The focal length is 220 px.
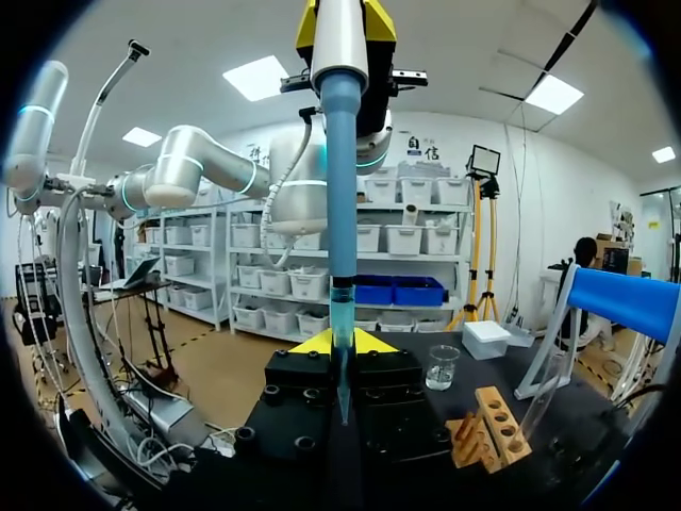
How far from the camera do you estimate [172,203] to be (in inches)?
14.84

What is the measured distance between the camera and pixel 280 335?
2.050 m

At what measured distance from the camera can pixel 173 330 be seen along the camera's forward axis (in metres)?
1.914

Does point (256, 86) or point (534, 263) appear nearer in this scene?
point (256, 86)

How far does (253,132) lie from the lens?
266.1 cm

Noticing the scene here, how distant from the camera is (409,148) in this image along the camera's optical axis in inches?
89.17

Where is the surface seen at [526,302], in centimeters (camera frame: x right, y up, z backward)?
(220.7, -65.9, -201.9)

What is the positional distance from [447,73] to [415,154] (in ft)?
3.309

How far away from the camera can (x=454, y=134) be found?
2.158 metres

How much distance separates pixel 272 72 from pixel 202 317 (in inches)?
110.47

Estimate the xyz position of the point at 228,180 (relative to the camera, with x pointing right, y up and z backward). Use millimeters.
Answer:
(-307, 180, -515)

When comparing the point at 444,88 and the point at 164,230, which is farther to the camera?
the point at 164,230

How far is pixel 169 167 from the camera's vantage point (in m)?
0.340

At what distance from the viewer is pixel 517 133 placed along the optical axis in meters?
1.979

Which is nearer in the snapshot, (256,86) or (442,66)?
(442,66)

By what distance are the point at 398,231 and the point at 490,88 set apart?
182.8 centimetres

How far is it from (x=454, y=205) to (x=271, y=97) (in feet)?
7.304

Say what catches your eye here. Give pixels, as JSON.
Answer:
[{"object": "beaker", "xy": [442, 365]}, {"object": "blue shaft", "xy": [341, 180]}]
